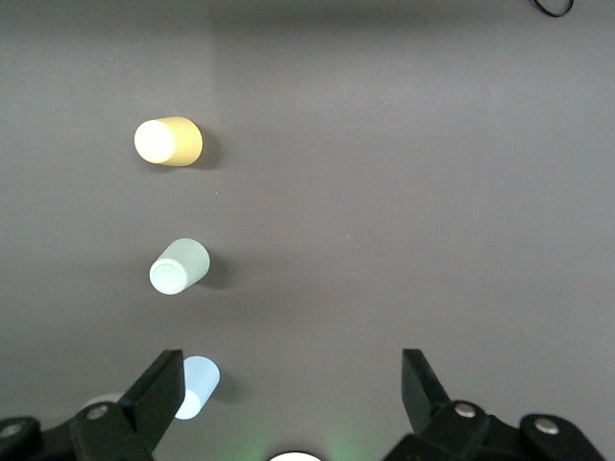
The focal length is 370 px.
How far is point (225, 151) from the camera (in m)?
0.581
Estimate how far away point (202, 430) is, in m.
0.704
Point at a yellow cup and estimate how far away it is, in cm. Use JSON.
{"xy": [169, 141], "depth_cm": 49.9}
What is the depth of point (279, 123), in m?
0.569
